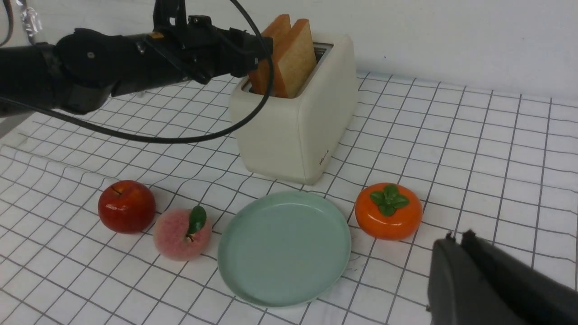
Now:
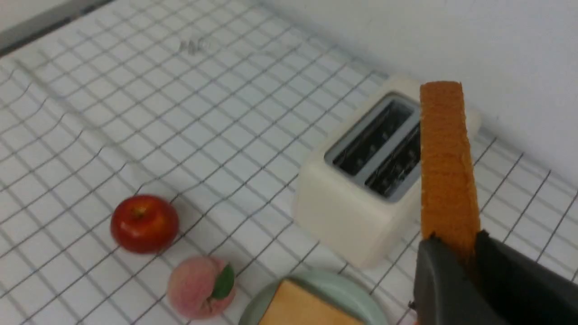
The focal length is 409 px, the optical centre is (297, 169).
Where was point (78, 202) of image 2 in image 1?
[72, 217]
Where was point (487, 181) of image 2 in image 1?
[393, 102]
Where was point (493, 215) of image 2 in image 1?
[403, 123]
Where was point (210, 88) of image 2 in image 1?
[161, 113]
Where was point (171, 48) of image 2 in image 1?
[124, 99]
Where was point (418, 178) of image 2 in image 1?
[311, 81]
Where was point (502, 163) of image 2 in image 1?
[401, 88]
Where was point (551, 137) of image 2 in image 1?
[425, 52]
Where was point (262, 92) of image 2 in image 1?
[203, 102]
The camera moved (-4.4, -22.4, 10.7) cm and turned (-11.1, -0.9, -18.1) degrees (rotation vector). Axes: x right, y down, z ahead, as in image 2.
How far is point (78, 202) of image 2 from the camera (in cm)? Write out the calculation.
Match in image 1: (72, 217)
Lens distortion: small
With the camera's turn undone = (72, 217) rotated by (11.1, 0.9, 18.1) degrees = (86, 67)
Shift in y = 67 - 202 = -135 px
Pixels from centre = 67 - 169 = -102 px
Depth = (focal length * move down - pixels from centre * move ahead) / shift = (409 * (-22.4) - (-102) * 10.7) / (-135) = (-9161.6 - (-1091.4)) / (-135) = -8070.2 / (-135) = 59.8 cm
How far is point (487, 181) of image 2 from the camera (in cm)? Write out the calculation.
Match in image 1: (393, 102)
Lens distortion: small
With the camera's turn undone = (393, 102) rotated by (11.1, 0.9, 18.1) degrees = (434, 55)
Shift in y = 55 - 181 = -126 px
Pixels from centre = 55 - 169 = -114 px
Depth = (focal length * move down - pixels from centre * move ahead) / shift = (409 * (-22.4) - (-114) * 10.7) / (-126) = (-9161.6 - (-1219.8)) / (-126) = -7941.8 / (-126) = 63.0 cm
